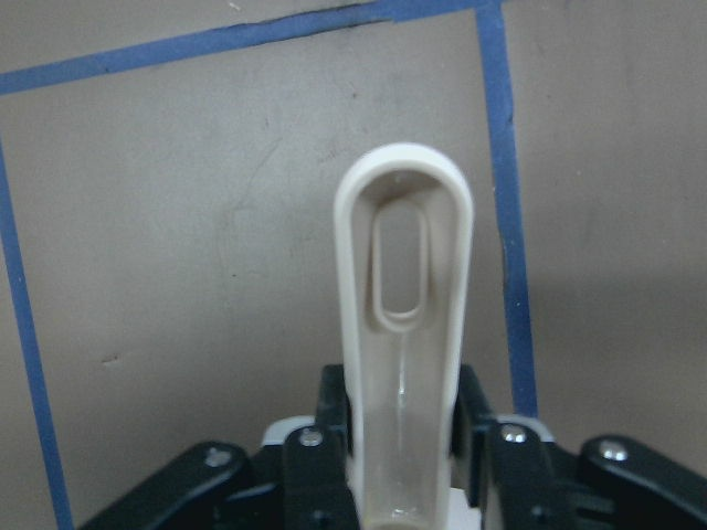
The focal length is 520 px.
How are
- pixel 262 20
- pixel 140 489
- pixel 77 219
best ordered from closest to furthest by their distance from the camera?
pixel 140 489
pixel 262 20
pixel 77 219

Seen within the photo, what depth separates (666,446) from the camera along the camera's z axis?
211mm

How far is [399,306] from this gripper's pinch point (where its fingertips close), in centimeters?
6.8

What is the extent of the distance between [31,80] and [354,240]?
0.21m

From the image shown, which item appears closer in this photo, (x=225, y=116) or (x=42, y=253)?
(x=225, y=116)

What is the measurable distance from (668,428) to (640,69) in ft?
0.47

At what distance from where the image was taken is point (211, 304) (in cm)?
23.9

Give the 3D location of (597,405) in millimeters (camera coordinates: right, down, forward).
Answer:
(98, 59, 214)

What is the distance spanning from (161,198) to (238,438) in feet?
0.39

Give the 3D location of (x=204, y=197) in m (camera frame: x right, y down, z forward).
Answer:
(-0.071, -0.030, 0.234)

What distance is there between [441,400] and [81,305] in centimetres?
19.3

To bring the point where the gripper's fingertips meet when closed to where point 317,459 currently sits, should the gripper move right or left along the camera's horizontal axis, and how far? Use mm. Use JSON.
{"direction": "left", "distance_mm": 20}

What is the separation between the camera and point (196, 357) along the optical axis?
244mm

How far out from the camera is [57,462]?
26.5 centimetres

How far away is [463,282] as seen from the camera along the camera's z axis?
139mm

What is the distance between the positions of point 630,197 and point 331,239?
0.12 meters

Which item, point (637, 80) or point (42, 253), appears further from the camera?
point (42, 253)

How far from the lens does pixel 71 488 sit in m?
0.27

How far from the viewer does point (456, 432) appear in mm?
139

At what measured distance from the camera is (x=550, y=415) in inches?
8.59

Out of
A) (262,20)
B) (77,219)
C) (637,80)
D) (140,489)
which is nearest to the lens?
(140,489)

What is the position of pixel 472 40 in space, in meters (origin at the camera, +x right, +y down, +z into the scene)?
(0.044, -0.089, 0.206)

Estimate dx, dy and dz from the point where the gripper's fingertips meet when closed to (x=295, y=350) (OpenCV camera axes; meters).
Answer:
(-0.042, 0.001, 0.076)

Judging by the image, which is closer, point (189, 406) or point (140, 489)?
point (140, 489)

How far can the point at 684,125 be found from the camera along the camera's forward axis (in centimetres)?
19.6

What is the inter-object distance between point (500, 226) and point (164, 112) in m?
0.16

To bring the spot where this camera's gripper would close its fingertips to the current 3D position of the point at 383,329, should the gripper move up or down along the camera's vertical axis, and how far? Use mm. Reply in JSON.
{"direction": "up", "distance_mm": 20}
